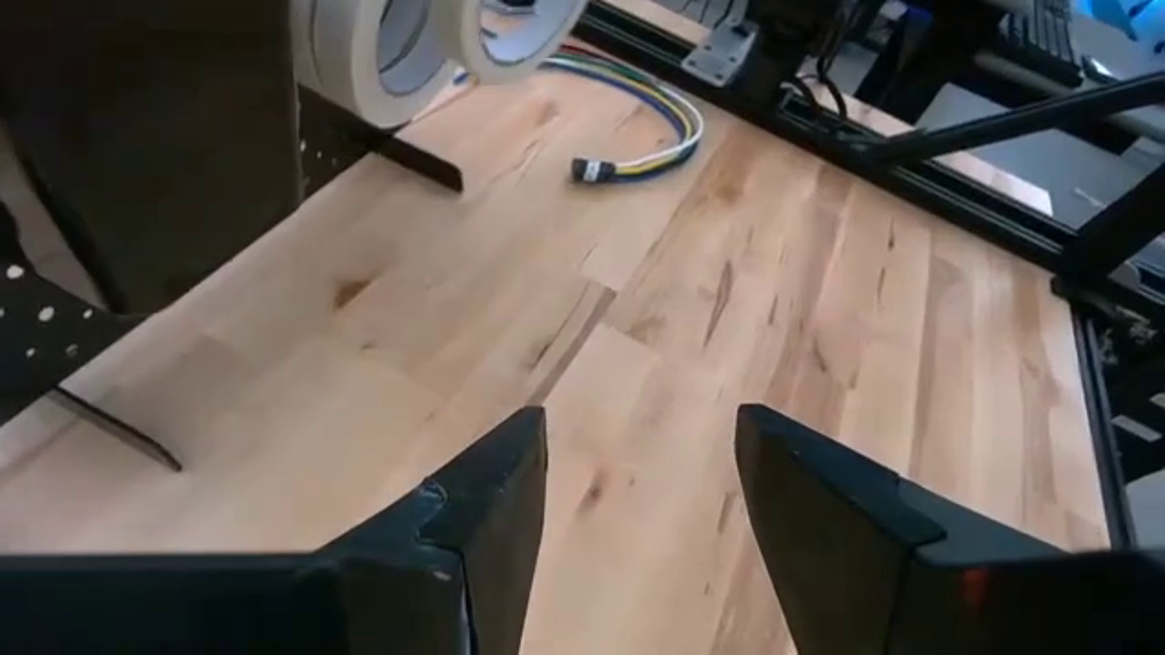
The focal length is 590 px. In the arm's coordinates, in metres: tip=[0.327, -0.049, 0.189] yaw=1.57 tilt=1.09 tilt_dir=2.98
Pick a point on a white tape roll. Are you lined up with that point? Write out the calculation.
White tape roll: at (499, 55)
Where the gripper would land if lowered vertically: below the image
Offset right in the image ≈ -0.041 m
Offset up in the image ≈ 0.219 m
Image right, in the arm's axes = (cos(yaw), sin(yaw)) = (cos(1.57), sin(1.57)) = (0.001, 1.000)
Image up, in the arm's axes = (-sin(yaw), cos(yaw)) = (-1.000, 0.001)
Move = offset right * image right + offset up * image up = -0.041 * (0.001, 1.000) + 0.219 * (-1.000, 0.001) = (-0.219, -0.041) m
Goal = tip + move = (0.327, -0.049) + (-0.219, -0.041) = (0.108, -0.090) m
Length of the move = sqrt((-0.219)^2 + (-0.041)^2) = 0.223 m
Lined up (within 0.02 m)? 0.223 >= 0.02, so no
